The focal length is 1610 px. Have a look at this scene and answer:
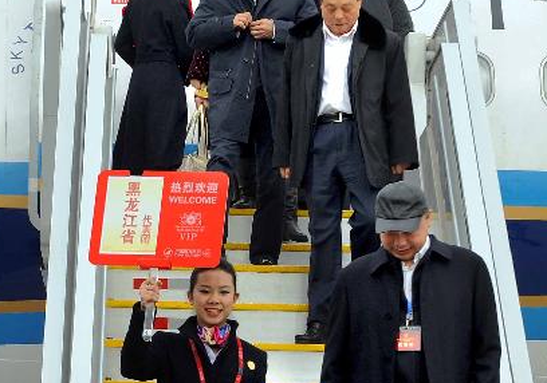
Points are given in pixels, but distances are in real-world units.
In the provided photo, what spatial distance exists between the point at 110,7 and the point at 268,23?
1.93 metres

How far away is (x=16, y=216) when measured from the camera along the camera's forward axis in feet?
32.6

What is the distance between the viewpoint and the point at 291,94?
26.7ft

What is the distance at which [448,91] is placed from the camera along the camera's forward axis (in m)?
8.46

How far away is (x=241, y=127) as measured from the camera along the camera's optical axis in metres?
8.73

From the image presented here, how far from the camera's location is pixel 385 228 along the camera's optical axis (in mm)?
6359

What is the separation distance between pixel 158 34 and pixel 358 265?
2.98 metres

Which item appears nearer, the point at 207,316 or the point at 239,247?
the point at 207,316

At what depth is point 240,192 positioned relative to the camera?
30.8 ft

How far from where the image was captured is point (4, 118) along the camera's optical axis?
1014cm

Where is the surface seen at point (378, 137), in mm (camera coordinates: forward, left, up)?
(7982, -520, 268)

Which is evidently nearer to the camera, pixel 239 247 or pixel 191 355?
pixel 191 355

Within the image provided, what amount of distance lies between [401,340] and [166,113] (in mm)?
2928

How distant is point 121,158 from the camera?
8986 millimetres

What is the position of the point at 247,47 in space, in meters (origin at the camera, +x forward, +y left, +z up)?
(8.84, 0.14, 0.79)

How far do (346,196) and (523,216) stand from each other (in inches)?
87.1

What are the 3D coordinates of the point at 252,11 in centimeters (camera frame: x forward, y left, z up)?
(896, 12, 100)

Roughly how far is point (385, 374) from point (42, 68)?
398 cm

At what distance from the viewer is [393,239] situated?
6389 mm

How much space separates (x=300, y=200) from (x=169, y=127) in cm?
143

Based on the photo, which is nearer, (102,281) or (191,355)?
(191,355)
